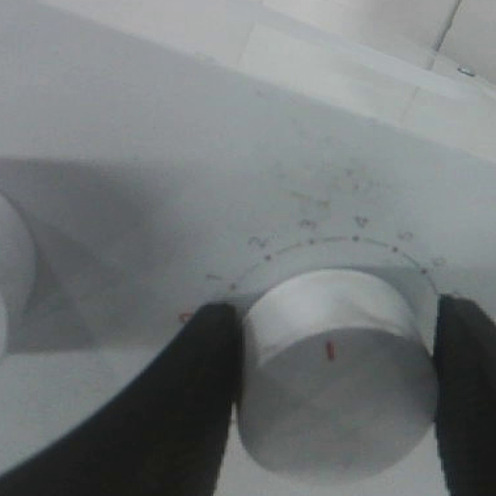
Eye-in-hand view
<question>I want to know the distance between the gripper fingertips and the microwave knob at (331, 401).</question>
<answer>Distance from the claw tips to the microwave knob at (331, 401) is estimated at 1 cm.</answer>
